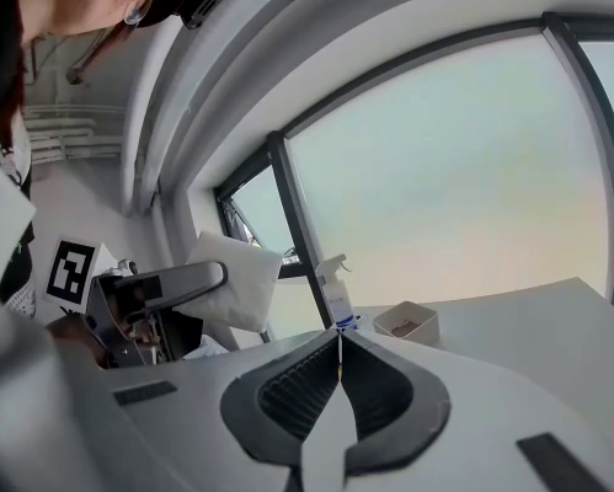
Between the point at (459, 316) and the point at (191, 265), which is at greater depth?
Answer:
the point at (459, 316)
Depth of the point at (181, 340) from the viewer?
Answer:
~19.0 centimeters
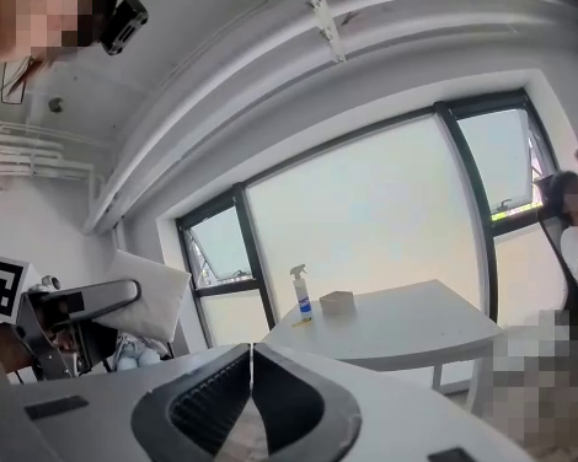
Between the point at (198, 218) and the point at (130, 150), which is at greater depth?
Answer:
the point at (198, 218)
Depth of the point at (202, 256) from the viewer?
Answer:
~193.2 centimeters
